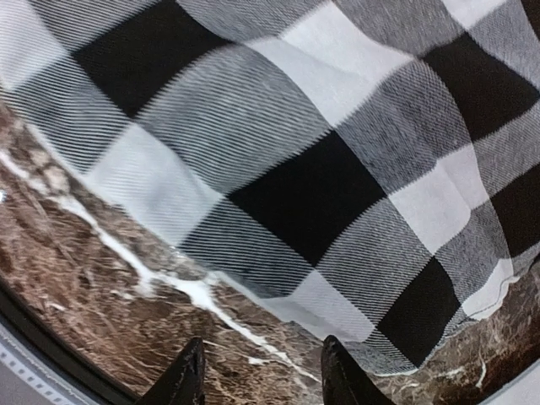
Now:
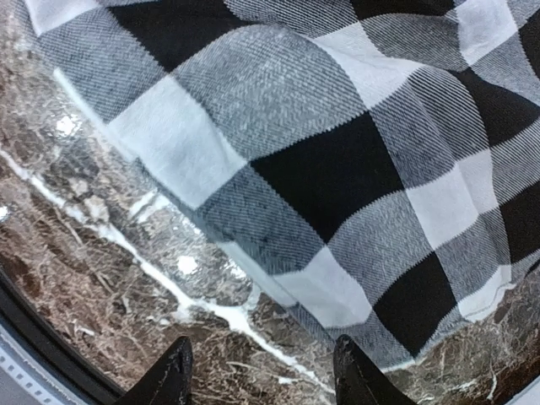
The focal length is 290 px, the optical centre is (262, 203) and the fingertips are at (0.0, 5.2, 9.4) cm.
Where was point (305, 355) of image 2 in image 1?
[275, 335]
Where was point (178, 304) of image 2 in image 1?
[139, 277]
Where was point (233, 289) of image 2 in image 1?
[192, 263]
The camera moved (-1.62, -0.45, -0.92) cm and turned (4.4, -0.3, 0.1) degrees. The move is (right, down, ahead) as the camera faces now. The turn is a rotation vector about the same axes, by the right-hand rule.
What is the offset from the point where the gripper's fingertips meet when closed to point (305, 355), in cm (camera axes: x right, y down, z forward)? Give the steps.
Same point in image 1: (275, 335)
Lens distortion: too large to triangulate
Depth ~ 14.4 cm
Right of the camera ~ 2.4 cm
Down from the camera ~ 8.4 cm
Offset = (right, down, depth) - fingertips = (2.4, 8.4, 14.4) - (0.0, 5.2, 9.4) = (2.4, 3.2, 5.0) cm
Between the fingers? no
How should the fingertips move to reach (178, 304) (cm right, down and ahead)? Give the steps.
Same point in image 1: (139, 277)
Lens distortion: too large to triangulate
Depth ~ 13.3 cm
Right of the camera ~ -4.1 cm
Down from the camera ~ 5.0 cm
Offset = (right, down, depth) - fingertips = (-4.1, 5.0, 13.3) - (0.0, 5.2, 9.4) = (-4.1, -0.2, 3.9) cm
Between the fingers? no
